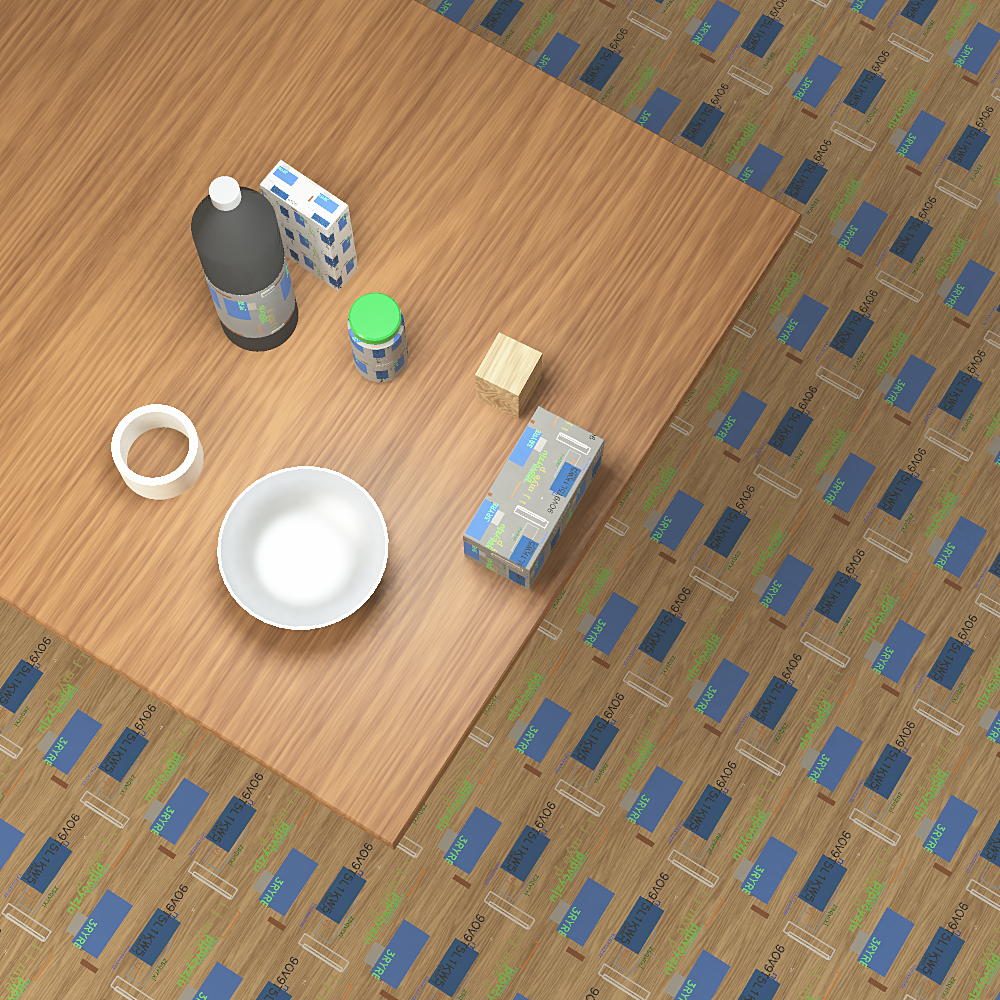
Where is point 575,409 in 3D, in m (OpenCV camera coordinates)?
(0.084, -0.100, 2.377)

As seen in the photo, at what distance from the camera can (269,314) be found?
7.600 ft

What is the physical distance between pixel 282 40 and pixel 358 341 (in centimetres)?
45.1

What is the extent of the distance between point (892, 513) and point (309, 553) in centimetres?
105.6

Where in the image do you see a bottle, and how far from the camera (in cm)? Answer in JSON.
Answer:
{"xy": [245, 265], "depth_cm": 218.8}

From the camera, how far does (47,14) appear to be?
2539 mm

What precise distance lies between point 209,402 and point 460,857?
0.829 metres

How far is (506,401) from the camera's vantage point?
2340mm

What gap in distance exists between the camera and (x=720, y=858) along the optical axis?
114.00 inches

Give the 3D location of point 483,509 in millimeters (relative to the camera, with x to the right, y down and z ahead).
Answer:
(-17, 10, 2260)

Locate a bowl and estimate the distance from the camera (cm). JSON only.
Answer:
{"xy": [302, 548], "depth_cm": 232.3}

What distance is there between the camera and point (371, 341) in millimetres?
2277

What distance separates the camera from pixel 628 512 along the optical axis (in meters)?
3.052

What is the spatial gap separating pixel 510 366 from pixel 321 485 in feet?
0.791

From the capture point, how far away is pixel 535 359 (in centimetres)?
231.9

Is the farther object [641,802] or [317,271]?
[641,802]

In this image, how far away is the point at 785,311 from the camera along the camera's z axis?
3149mm

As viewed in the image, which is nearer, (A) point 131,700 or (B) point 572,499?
(B) point 572,499

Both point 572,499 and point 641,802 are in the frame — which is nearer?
point 572,499
